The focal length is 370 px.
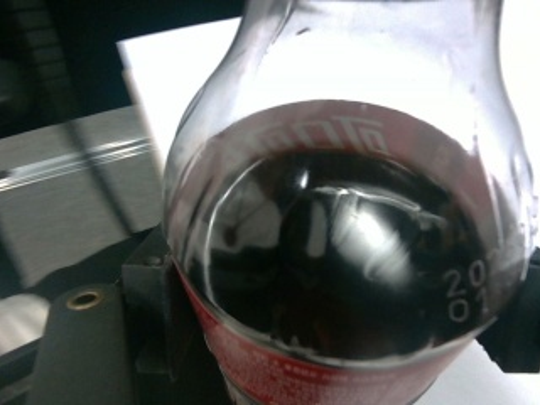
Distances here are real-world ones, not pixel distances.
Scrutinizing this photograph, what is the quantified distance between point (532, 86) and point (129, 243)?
0.40 metres

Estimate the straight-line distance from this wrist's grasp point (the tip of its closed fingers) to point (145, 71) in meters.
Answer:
0.33

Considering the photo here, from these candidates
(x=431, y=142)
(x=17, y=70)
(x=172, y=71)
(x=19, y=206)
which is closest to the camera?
(x=431, y=142)

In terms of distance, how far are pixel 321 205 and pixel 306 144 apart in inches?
0.47

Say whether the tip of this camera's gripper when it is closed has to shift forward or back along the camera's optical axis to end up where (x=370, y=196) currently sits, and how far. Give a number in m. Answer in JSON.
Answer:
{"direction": "back", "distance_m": 0.043}

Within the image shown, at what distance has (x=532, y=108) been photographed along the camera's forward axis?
0.29m

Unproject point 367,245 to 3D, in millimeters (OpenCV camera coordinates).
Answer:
(18, 8, 68)

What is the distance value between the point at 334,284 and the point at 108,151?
4.085 feet

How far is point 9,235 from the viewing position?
3.223 feet

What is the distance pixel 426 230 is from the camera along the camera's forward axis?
67 mm

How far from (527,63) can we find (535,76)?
0.082 ft

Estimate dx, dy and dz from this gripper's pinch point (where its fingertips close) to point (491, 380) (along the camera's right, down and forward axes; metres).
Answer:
(0.087, 0.074, 0.050)

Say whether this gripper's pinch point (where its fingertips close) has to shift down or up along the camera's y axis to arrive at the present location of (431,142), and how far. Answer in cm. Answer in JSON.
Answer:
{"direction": "up", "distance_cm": 2.0}

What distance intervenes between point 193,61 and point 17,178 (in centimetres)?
98.3

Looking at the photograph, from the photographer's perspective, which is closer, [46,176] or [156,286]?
[156,286]

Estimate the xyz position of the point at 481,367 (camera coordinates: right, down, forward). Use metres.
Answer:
(0.100, 0.078, 0.166)

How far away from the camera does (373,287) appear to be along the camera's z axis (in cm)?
6.8

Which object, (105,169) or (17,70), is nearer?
(17,70)

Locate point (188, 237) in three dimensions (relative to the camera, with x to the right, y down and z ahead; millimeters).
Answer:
(-16, 7, 74)

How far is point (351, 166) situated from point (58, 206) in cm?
113.8

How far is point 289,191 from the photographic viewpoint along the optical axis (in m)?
0.07

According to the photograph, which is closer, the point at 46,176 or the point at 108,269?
the point at 108,269

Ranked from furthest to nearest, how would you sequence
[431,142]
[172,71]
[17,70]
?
[172,71], [17,70], [431,142]

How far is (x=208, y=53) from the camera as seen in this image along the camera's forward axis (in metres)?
0.40

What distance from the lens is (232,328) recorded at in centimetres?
7.2

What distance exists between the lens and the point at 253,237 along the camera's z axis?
0.07 metres

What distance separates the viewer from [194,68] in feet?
1.24
